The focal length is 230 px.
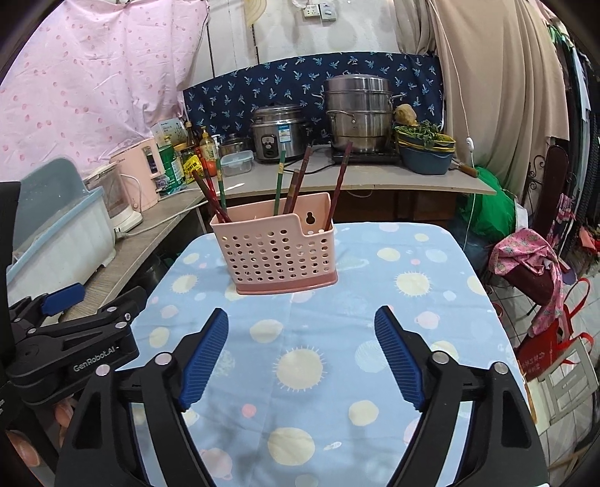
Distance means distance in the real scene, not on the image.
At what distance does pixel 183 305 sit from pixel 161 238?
0.228 m

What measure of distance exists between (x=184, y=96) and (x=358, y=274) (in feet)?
4.537

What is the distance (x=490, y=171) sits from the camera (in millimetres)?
953

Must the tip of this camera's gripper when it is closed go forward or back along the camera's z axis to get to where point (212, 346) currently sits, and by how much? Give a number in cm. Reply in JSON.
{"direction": "back", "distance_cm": 4.2}

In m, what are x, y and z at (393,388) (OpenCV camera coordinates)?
(0.112, 0.167, 0.233)

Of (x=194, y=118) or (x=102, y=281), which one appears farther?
(x=194, y=118)

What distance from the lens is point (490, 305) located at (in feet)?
0.964

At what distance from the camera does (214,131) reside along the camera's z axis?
3.867ft

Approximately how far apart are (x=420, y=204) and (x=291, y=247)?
2.244 feet

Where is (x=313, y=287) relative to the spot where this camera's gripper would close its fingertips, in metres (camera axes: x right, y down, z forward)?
(0.020, 0.025, 0.267)

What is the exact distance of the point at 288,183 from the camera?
74.8cm

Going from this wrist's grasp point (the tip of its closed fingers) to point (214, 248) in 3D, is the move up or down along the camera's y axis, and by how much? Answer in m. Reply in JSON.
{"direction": "up", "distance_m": 0.045}

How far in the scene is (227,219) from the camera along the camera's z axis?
0.368m

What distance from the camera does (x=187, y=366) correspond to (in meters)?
0.067

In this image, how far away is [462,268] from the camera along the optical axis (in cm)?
37.7

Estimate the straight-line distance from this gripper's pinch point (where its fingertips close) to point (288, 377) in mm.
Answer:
190

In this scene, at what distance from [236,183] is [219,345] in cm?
81.3

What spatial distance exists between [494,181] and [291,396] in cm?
119.5

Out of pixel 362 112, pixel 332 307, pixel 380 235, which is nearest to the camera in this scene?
pixel 332 307

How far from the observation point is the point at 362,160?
837mm

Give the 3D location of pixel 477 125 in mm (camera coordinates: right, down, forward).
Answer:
(893, -642, 791)

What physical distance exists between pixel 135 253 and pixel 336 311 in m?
0.474

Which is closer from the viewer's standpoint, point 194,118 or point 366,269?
point 366,269

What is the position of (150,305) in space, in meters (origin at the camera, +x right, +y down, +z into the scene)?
(-0.317, 0.113, 0.403)

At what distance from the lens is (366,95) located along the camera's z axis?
0.681 metres

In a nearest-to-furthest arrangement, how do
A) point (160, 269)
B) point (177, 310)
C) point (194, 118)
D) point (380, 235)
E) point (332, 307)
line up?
point (332, 307)
point (177, 310)
point (380, 235)
point (160, 269)
point (194, 118)
